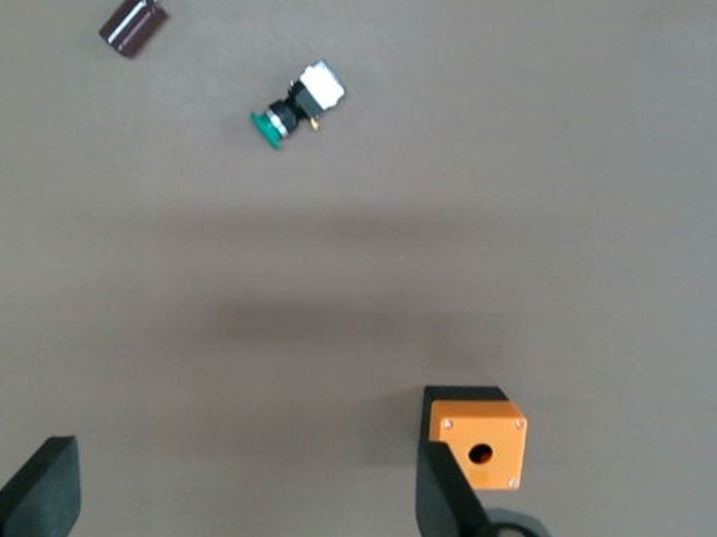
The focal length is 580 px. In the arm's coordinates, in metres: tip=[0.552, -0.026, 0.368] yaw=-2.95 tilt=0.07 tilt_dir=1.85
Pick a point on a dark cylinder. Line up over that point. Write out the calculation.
Dark cylinder: at (133, 21)
Going straight down, the gripper lands at: (272, 234)
Error right in the picture ≈ -0.109 m
Error up in the picture ≈ 0.183 m
Picture right, in the arm's axes = (cos(yaw), sin(yaw)) = (cos(-2.95), sin(-2.95)) = (-0.982, -0.190)
Picture up, in the arm's axes = (-sin(yaw), cos(yaw)) = (0.190, -0.982)
Move = error right × picture right + error up × picture up = -0.109 × (-0.982, -0.190) + 0.183 × (0.190, -0.982) = (0.142, -0.159) m
New position = tip + move = (0.552, -0.026) + (0.142, -0.159) = (0.694, -0.185) m
Length of the move = √(0.142² + (-0.159)²) = 0.213 m
Already lined up (within 0.02 m)? 0.213 ≥ 0.02, so no
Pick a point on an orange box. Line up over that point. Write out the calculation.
Orange box: at (481, 439)
Going straight down, the gripper lands at: (272, 234)
Error right in the picture ≈ 0.184 m
Error up in the picture ≈ -0.181 m
Picture right, in the arm's axes = (cos(yaw), sin(yaw)) = (cos(-2.95), sin(-2.95)) = (-0.982, -0.190)
Picture up, in the arm's axes = (-sin(yaw), cos(yaw)) = (0.190, -0.982)
Move = error right × picture right + error up × picture up = 0.184 × (-0.982, -0.190) + (-0.181) × (0.190, -0.982) = (-0.215, 0.143) m
New position = tip + move = (0.552, -0.026) + (-0.215, 0.143) = (0.337, 0.117) m
Length of the move = √((-0.215)² + 0.143²) = 0.258 m
Already lined up (within 0.02 m)? 0.258 ≥ 0.02, so no
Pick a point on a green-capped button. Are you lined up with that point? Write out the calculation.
Green-capped button: at (296, 109)
Going straight down, the gripper lands at: (272, 234)
Error right in the picture ≈ 0.022 m
Error up in the picture ≈ 0.111 m
Picture right, in the arm's axes = (cos(yaw), sin(yaw)) = (cos(-2.95), sin(-2.95)) = (-0.982, -0.190)
Picture up, in the arm's axes = (-sin(yaw), cos(yaw)) = (0.190, -0.982)
Move = error right × picture right + error up × picture up = 0.022 × (-0.982, -0.190) + 0.111 × (0.190, -0.982) = (-0.001, -0.113) m
New position = tip + move = (0.552, -0.026) + (-0.001, -0.113) = (0.551, -0.139) m
Length of the move = √((-0.001)² + (-0.113)²) = 0.113 m
Lined up (within 0.02 m)? 0.113 ≥ 0.02, so no
